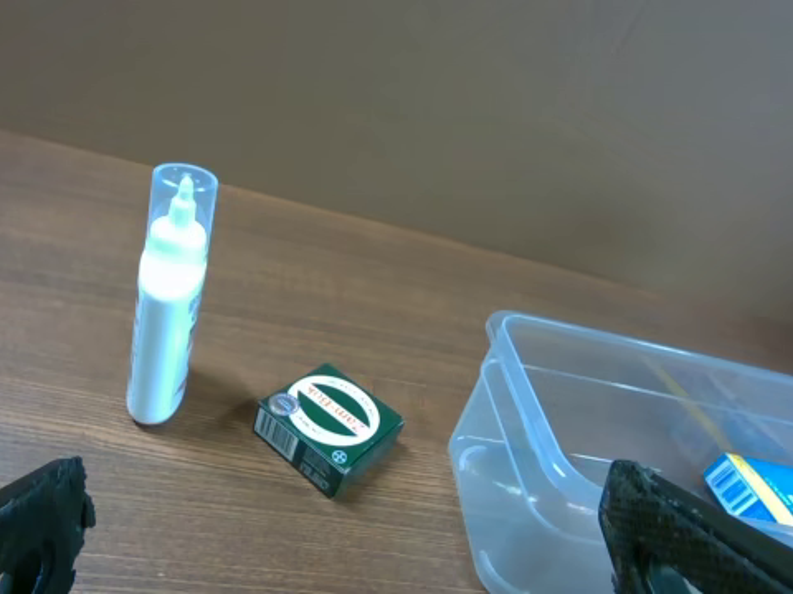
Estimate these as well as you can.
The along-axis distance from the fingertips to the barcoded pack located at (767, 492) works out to 181 millimeters.
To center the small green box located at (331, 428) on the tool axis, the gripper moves 9 millimeters to the left and 124 millimeters down.
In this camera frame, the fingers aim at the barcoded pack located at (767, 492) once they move down.
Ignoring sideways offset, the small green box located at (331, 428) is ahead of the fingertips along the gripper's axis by 165 millimeters.
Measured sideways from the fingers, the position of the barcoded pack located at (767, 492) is 270 millimeters to the right.
